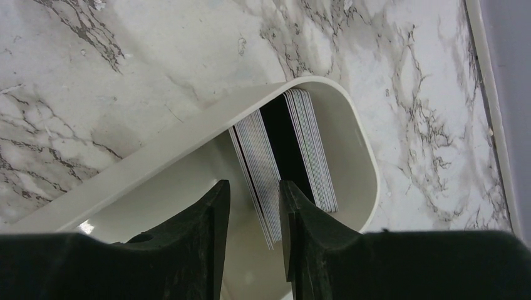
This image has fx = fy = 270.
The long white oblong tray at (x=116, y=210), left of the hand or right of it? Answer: Left
